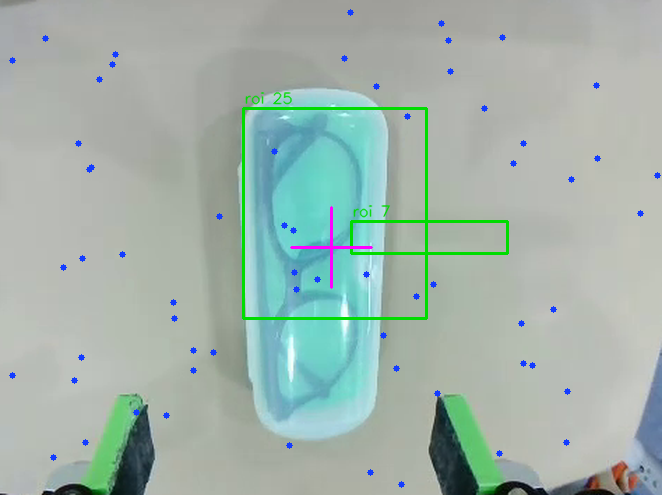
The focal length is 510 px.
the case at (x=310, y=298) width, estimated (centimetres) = 6.6
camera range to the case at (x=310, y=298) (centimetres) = 22.6
